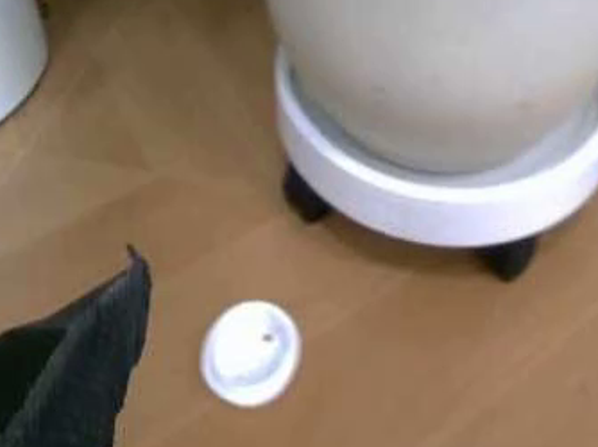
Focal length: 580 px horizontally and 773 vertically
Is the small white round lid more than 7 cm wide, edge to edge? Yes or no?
Yes.
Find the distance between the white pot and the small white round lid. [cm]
About 31.3 cm.
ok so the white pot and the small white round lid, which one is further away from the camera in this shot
the small white round lid
